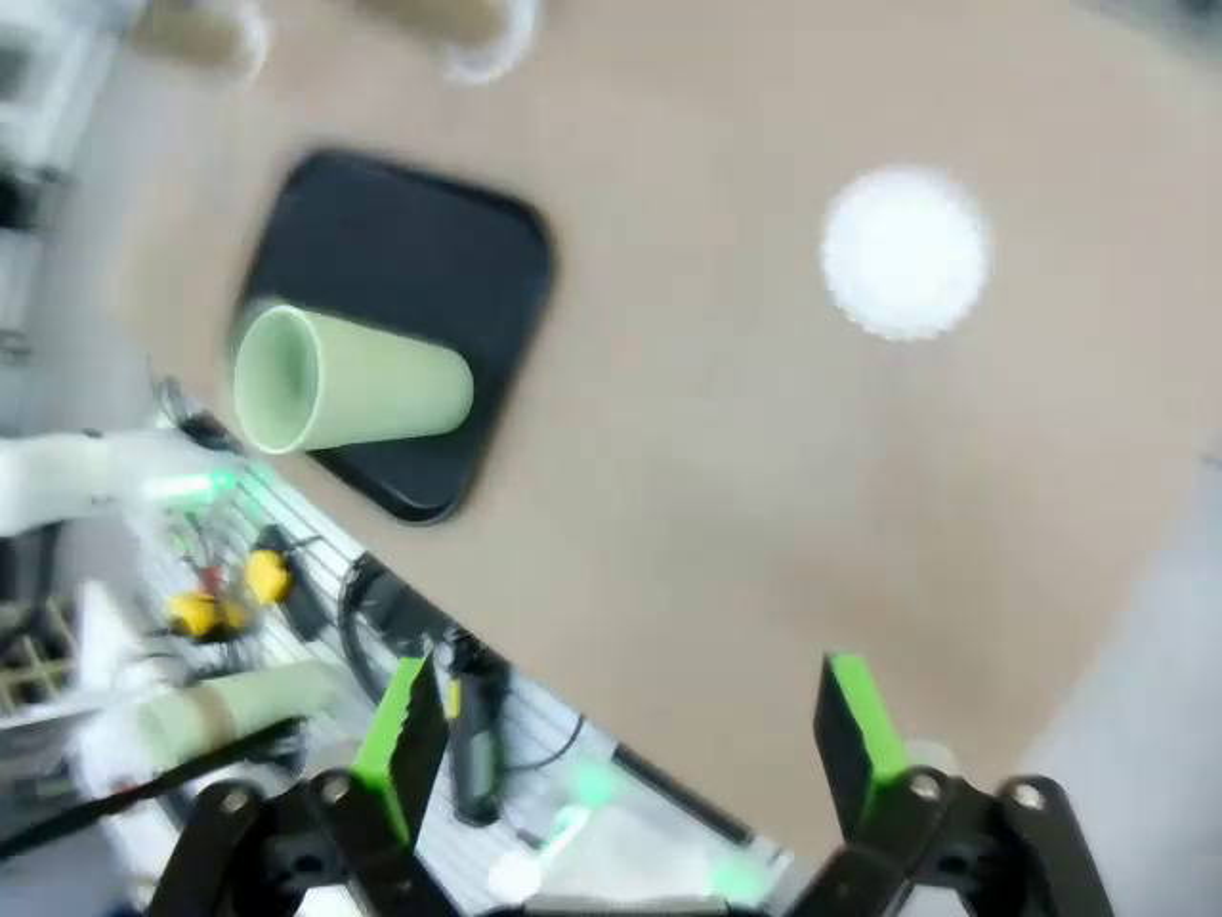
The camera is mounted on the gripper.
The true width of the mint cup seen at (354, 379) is 3in.
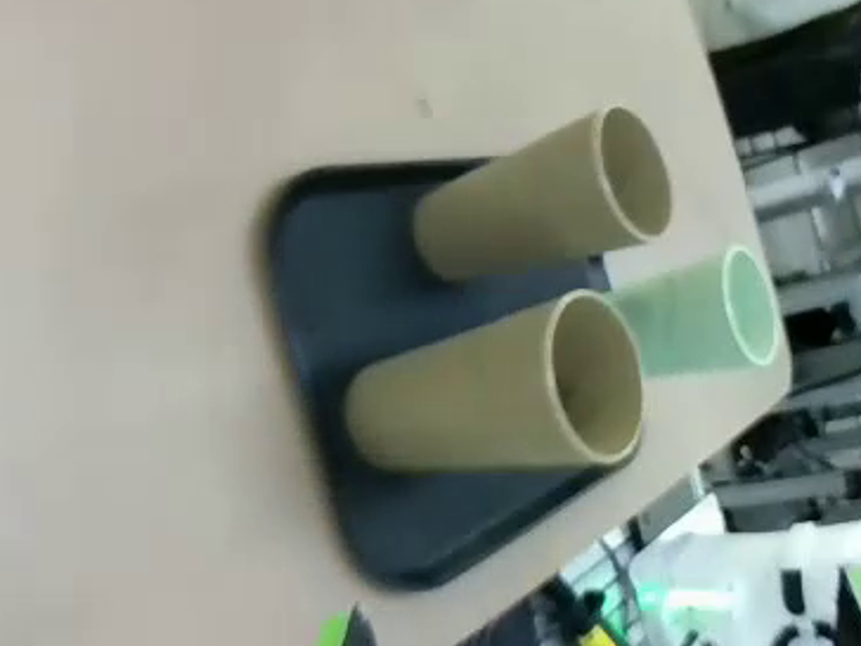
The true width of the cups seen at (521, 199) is 3in.
